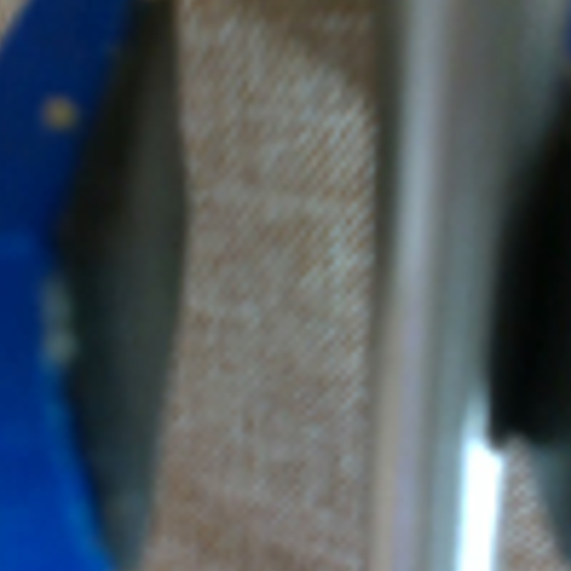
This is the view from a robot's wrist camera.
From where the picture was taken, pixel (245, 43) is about 93 millimeters away.
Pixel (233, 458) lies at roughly 118 millimeters from the camera.
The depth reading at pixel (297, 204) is 97 millimeters.
